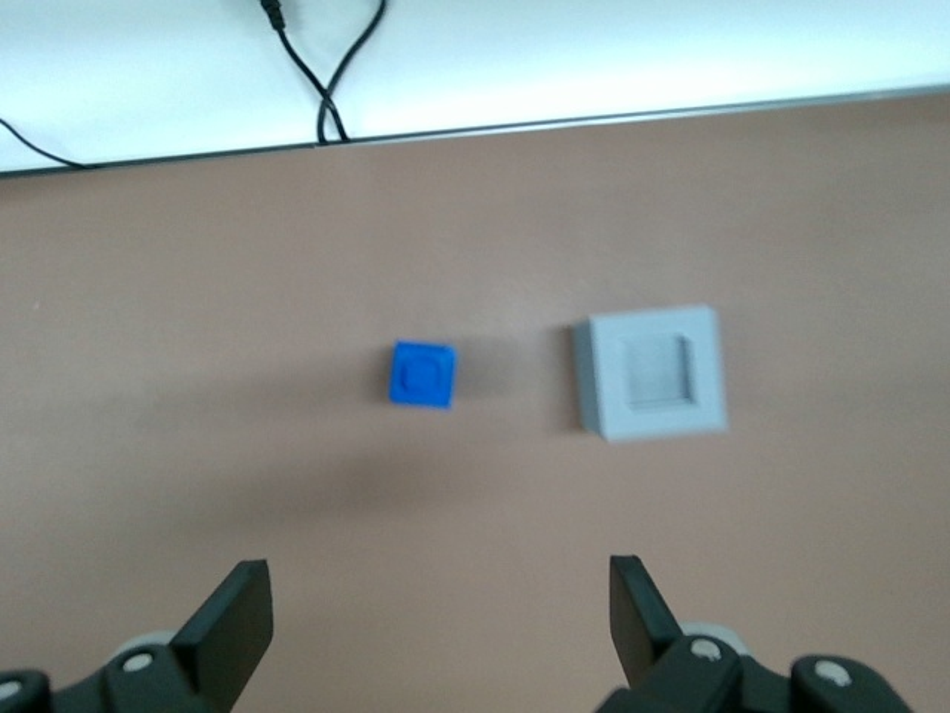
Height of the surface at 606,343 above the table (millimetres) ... 74
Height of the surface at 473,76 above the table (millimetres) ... 0
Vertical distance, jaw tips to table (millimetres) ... 348
